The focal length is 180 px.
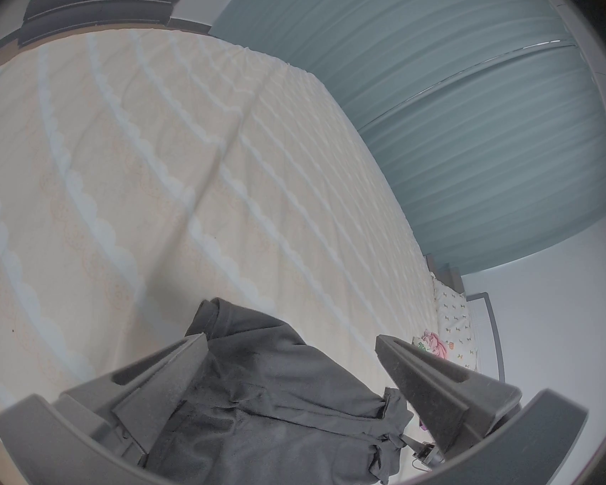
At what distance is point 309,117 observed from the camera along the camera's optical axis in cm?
48.1

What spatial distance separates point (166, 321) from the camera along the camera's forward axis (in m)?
0.113

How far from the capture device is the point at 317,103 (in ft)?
2.076

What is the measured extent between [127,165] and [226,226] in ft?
0.379

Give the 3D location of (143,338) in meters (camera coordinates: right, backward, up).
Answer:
(-0.114, -0.095, -0.069)

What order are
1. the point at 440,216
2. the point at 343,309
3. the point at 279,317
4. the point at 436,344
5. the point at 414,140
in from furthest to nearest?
1. the point at 440,216
2. the point at 414,140
3. the point at 436,344
4. the point at 343,309
5. the point at 279,317

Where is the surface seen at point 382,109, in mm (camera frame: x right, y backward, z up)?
(567, -1091, 930)

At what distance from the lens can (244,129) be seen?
254 millimetres

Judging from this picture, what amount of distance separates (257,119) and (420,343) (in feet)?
2.494

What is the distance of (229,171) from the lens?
20.7 centimetres

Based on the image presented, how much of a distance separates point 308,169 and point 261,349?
319 millimetres

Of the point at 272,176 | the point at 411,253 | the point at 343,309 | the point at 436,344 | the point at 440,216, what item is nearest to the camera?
the point at 272,176

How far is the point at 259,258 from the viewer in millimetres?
200

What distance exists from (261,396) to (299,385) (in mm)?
47

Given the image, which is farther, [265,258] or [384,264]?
[384,264]

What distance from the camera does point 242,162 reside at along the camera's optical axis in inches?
9.02

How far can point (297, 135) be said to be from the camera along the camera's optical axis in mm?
380

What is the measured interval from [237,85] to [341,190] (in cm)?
32.2

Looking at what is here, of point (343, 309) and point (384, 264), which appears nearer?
point (343, 309)

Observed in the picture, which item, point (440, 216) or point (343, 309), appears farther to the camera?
point (440, 216)

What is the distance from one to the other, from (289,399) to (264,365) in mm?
53

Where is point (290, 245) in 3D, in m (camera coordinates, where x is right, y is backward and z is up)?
(-0.017, -0.244, -0.004)

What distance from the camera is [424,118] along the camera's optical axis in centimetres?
101.5
